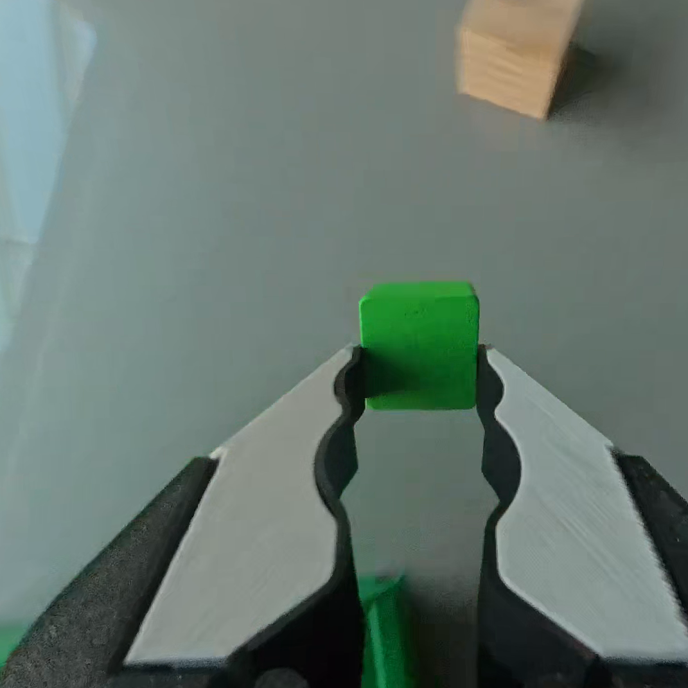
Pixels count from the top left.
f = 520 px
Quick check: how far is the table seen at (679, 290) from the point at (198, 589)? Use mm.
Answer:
292 mm
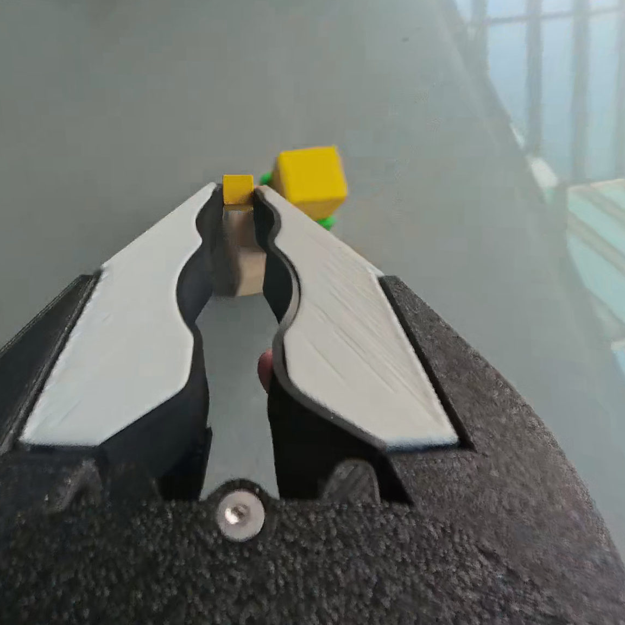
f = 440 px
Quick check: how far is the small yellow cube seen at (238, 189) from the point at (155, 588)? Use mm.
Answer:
115 mm
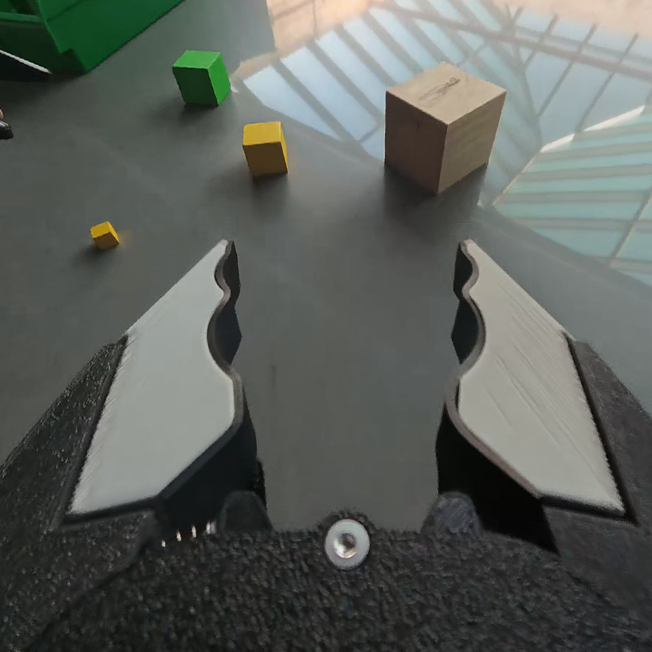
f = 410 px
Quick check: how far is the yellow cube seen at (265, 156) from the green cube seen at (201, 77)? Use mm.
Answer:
111 mm
